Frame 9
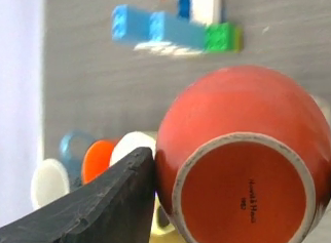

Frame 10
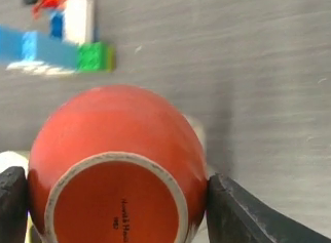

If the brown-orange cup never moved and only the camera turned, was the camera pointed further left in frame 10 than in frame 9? No
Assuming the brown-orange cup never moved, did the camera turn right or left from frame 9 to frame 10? Right
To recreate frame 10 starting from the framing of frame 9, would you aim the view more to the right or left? Right
